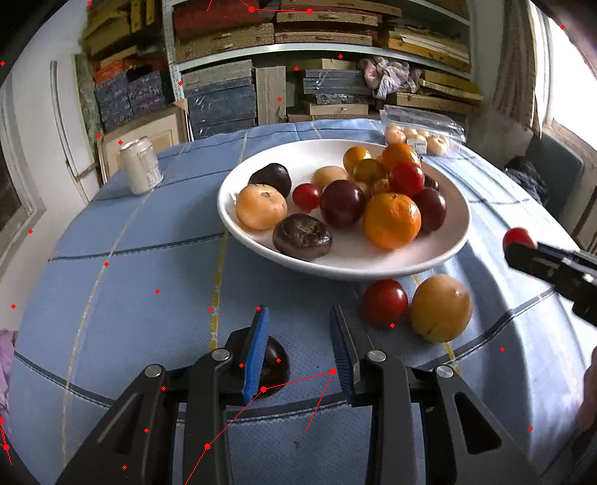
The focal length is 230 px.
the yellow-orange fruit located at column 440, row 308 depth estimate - 0.12 m.
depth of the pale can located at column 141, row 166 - 0.28 m.
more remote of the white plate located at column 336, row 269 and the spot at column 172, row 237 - The spot at column 172, row 237.
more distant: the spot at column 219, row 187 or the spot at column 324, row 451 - The spot at column 219, row 187.
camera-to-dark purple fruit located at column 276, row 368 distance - 0.11 m.
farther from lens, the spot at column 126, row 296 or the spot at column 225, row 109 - The spot at column 225, row 109.
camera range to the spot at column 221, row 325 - 0.15 m.
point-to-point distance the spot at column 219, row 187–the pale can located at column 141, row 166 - 0.15 m.
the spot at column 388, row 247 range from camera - 0.17 m.
